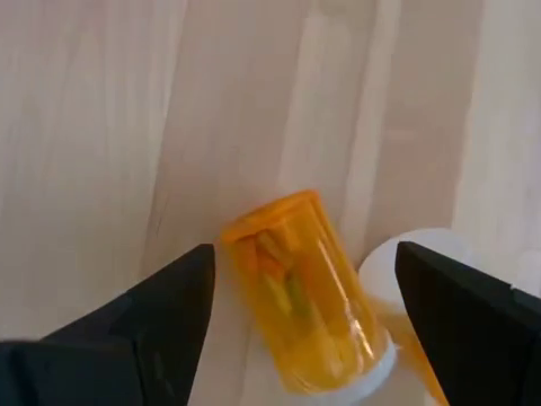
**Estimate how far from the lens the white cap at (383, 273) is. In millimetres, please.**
around 156 millimetres

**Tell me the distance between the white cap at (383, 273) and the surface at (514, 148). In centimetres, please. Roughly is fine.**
around 10 centimetres

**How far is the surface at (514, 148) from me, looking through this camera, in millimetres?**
around 183 millimetres

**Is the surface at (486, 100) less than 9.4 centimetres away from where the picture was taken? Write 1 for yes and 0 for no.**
0

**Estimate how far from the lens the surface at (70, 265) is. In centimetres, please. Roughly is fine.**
around 12 centimetres

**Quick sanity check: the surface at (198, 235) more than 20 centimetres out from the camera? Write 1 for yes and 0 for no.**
0

